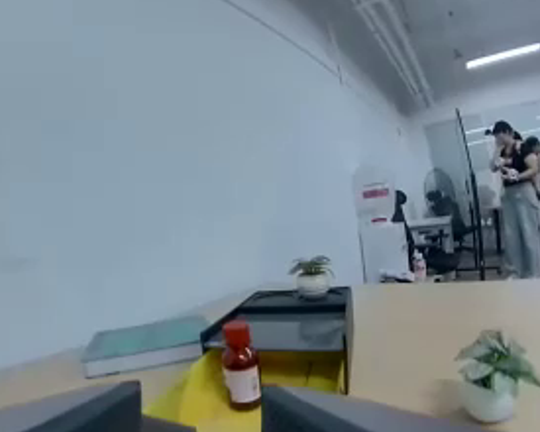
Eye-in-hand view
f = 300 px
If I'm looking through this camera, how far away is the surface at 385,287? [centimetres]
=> approximately 85.0 cm
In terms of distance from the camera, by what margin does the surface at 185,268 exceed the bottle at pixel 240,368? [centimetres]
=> approximately 59.8 cm
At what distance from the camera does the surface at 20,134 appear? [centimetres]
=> approximately 55.1 cm
